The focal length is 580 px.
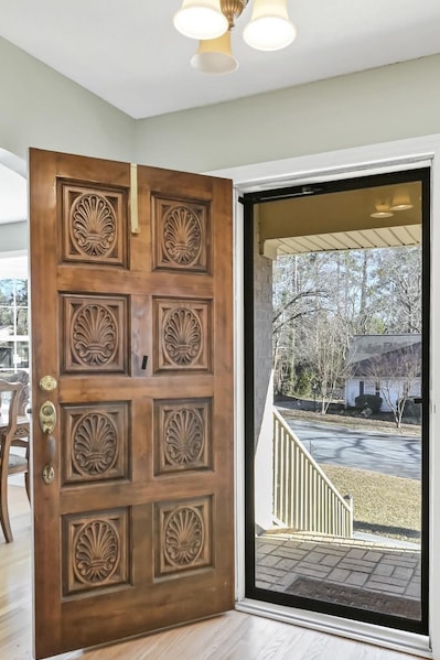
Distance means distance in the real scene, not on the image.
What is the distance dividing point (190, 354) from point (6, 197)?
10.1ft

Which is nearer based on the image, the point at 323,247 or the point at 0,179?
the point at 323,247

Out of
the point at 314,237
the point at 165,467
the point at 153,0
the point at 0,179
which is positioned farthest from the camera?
the point at 0,179

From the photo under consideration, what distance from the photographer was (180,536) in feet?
8.82

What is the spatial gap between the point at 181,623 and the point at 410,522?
143 centimetres

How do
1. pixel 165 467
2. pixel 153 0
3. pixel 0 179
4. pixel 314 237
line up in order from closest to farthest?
pixel 153 0
pixel 165 467
pixel 314 237
pixel 0 179

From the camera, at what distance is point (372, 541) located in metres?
3.29

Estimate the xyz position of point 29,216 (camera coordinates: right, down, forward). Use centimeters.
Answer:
(-77, -45, 240)

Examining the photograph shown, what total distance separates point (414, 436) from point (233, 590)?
1.22 meters

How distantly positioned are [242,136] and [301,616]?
7.84ft

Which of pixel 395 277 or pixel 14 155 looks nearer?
pixel 14 155

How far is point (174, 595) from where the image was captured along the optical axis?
2620 millimetres

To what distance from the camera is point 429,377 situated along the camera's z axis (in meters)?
2.61

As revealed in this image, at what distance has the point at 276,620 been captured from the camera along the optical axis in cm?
269

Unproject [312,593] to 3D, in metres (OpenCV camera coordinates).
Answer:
(0.49, 1.39, 2.94)

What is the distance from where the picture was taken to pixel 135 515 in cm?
258

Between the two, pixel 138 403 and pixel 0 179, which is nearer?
pixel 138 403

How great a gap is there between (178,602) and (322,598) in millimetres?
783

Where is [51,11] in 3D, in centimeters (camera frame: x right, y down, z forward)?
(-64, -119, 232)

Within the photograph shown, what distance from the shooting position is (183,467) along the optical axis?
8.93ft

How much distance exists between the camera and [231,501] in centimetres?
284

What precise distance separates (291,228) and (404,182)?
26.5 inches

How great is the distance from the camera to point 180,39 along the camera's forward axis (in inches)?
98.3
